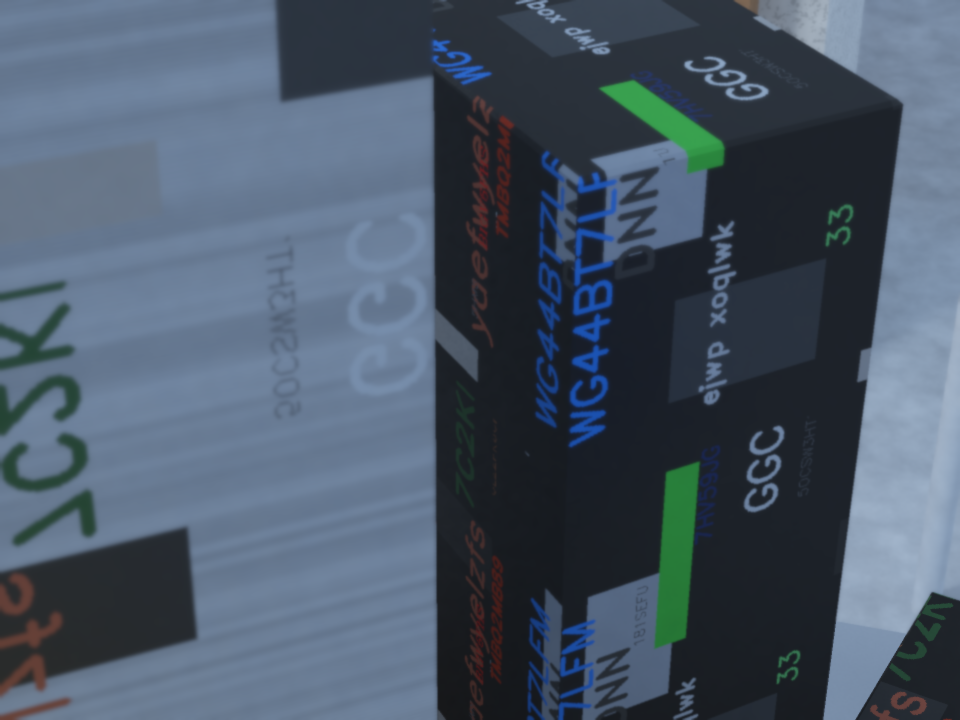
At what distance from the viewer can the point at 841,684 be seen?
1.711 feet

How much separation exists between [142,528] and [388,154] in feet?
0.180

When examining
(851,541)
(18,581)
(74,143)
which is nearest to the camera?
(74,143)

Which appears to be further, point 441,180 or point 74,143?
point 441,180

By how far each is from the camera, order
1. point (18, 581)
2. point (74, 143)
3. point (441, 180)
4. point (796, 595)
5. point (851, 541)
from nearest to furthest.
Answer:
point (74, 143) < point (18, 581) < point (441, 180) < point (796, 595) < point (851, 541)

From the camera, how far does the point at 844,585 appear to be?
2.026 meters

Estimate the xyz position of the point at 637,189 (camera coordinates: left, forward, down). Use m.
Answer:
(-0.025, 0.316, -0.027)

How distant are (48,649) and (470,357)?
13.0 centimetres

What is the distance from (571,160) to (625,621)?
9.3 cm

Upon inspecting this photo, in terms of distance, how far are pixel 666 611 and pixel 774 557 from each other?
2.4cm

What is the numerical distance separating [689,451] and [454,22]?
0.286 ft

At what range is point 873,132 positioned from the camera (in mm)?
335

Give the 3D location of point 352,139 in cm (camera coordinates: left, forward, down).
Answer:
(1.4, 22.9, -2.5)

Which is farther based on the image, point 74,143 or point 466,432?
point 466,432

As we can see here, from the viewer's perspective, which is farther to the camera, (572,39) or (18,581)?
(572,39)

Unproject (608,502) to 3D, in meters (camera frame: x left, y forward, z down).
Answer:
(-0.022, 0.347, 0.024)

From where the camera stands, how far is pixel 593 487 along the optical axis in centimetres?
34.3

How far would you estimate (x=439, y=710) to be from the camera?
0.422 meters

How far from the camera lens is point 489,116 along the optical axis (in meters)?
0.331

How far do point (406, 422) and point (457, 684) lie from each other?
0.547 ft

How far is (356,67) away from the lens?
225 mm

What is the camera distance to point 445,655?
411 millimetres

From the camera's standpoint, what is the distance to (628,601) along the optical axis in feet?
1.187
